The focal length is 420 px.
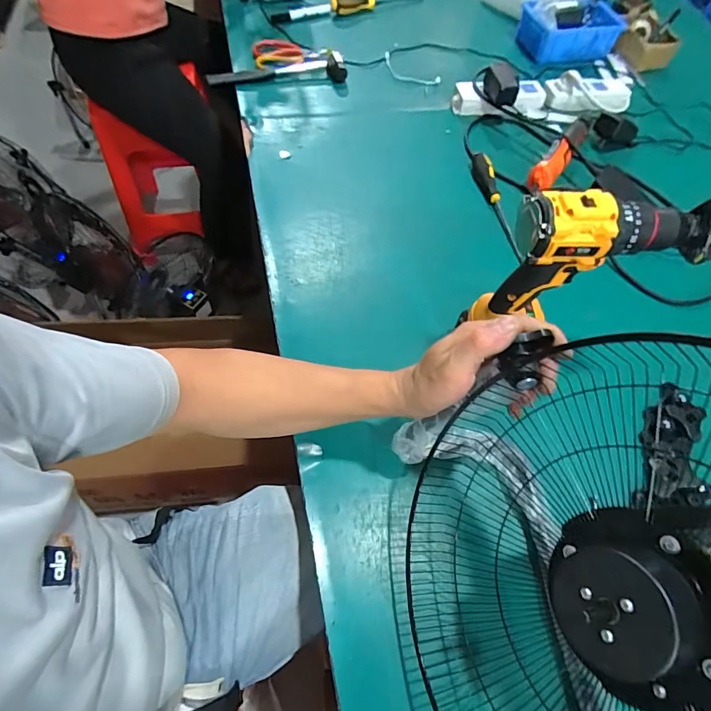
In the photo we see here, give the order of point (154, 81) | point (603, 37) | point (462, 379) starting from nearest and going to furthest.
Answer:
point (462, 379)
point (603, 37)
point (154, 81)

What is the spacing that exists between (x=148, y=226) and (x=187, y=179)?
0.309m

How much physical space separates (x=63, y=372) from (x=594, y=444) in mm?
380

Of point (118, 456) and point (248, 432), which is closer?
point (248, 432)

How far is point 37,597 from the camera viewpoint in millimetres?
214

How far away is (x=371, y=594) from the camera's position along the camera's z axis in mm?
415

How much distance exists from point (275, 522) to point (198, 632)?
0.143 m

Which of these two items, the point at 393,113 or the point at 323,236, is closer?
the point at 323,236

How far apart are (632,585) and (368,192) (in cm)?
65.9

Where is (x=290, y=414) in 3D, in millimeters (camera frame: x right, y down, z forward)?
(-63, 61, 402)

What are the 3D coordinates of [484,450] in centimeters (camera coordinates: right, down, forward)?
(12.3, 9.2, 38.2)

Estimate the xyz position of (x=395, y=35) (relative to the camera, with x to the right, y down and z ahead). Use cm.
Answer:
(9.1, -70.2, 101.9)

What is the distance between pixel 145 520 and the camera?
20.48 inches

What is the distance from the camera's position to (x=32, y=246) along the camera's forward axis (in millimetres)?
1371

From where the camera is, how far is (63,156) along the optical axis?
1.783m

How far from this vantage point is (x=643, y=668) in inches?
9.09

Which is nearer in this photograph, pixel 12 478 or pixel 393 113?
pixel 12 478

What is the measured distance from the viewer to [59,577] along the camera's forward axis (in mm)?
231

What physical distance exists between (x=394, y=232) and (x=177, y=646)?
628 mm

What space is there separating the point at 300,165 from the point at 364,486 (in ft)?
1.864

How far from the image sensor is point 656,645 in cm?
23.0

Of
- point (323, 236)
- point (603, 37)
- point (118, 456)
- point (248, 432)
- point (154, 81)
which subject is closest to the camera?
point (248, 432)

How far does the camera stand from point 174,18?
4.115 feet
